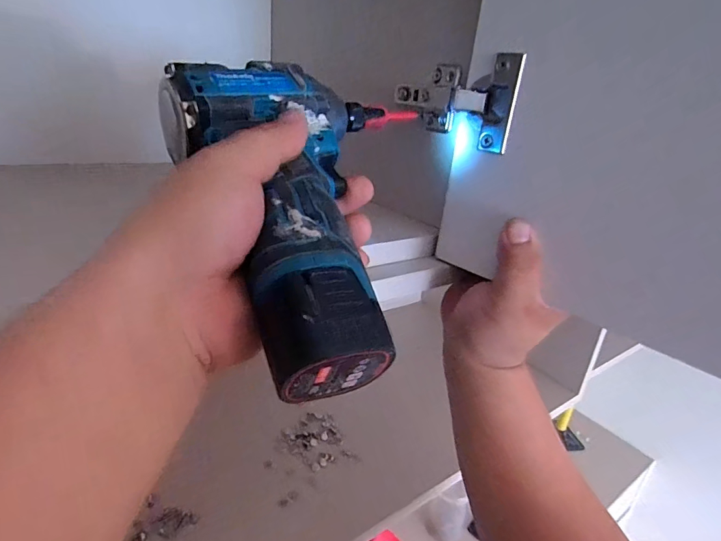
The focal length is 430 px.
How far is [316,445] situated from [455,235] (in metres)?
0.315

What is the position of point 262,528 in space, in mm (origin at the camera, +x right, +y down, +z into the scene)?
(-95, 250, 418)

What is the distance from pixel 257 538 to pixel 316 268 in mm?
352

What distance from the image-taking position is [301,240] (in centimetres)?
18.7

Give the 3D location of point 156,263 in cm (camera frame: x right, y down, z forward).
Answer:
(-7.5, -0.3, 15.9)

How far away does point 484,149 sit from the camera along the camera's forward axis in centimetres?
30.6

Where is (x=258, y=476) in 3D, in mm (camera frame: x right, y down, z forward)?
(-110, 222, 466)

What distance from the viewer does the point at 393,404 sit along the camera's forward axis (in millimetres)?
562

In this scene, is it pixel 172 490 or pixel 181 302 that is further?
pixel 172 490

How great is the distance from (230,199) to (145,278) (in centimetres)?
4.3

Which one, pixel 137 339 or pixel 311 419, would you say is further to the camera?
pixel 311 419

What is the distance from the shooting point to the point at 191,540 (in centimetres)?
39.8

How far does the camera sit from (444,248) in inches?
13.77

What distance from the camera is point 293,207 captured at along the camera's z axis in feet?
0.654

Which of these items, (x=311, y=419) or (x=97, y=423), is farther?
(x=311, y=419)

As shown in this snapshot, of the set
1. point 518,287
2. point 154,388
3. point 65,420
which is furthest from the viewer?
point 518,287

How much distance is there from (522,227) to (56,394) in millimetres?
261

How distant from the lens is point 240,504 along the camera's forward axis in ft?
1.433

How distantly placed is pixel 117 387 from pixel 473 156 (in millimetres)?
264

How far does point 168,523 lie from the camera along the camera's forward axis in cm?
40.5

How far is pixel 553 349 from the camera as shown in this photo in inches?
26.82

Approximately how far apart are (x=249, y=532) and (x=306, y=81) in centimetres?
40.2

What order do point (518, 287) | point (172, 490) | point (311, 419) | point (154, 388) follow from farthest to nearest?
point (311, 419) → point (172, 490) → point (518, 287) → point (154, 388)
